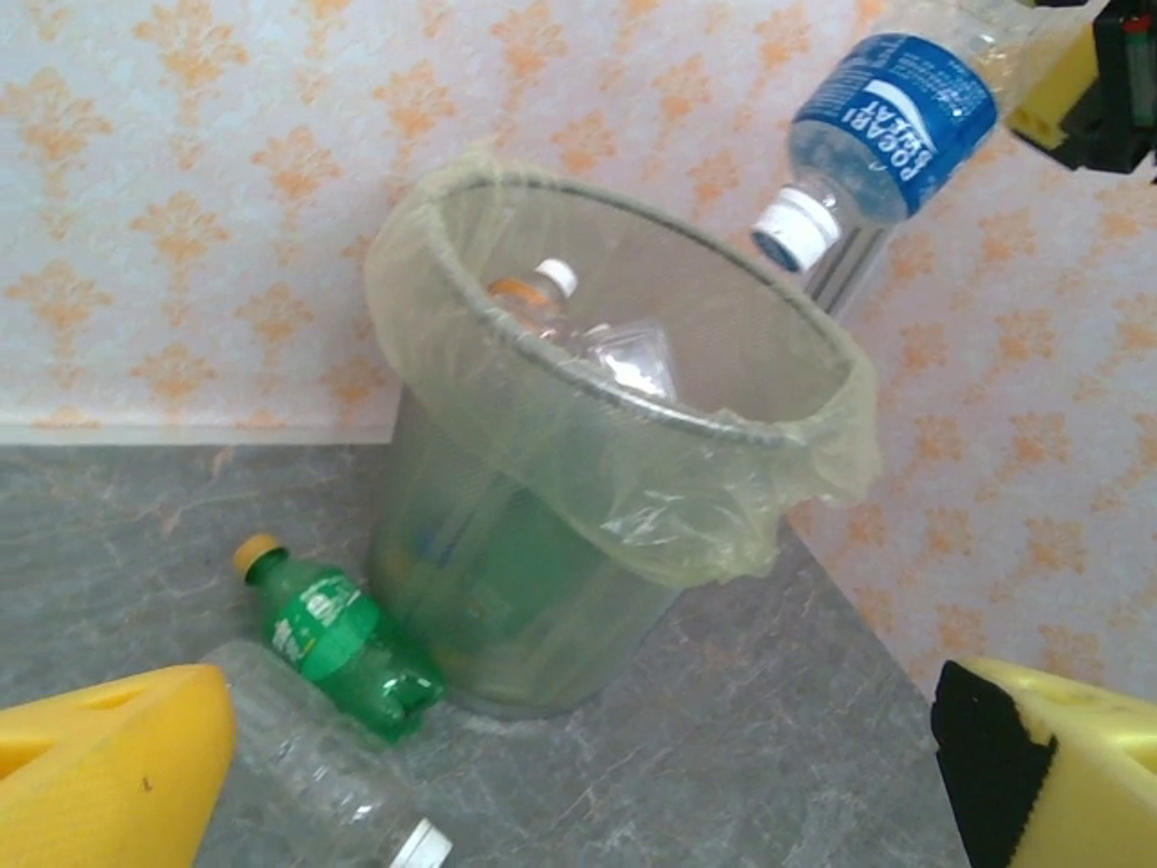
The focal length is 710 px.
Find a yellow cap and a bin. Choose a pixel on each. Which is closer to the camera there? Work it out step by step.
Yellow cap: at (263, 543), depth: about 46.0 cm
Bin: at (555, 498), depth: about 33.2 cm
Comparison: 33.2 < 46.0
Closer to the camera: bin
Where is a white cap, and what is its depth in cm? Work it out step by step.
Location: (798, 230)
Opposite edges: (766, 208), (824, 252)
Apparent size = sqrt((824 - 766)^2 + (252 - 208)^2) = 73 px
True size: about 2.9 cm
Distance = focal length * true size / apparent size = 710 * 2.9 / 73 = 28.2 cm
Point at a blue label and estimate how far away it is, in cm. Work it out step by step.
Location: (901, 94)
Opposite edges: (844, 62), (962, 159)
Apparent size = sqrt((962 - 844)^2 + (159 - 62)^2) = 153 px
True size: about 5.9 cm
Distance = focal length * true size / apparent size = 710 * 5.9 / 153 = 27.4 cm
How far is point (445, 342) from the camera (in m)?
0.325
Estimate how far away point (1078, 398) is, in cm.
59.7
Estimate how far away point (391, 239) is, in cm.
36.2
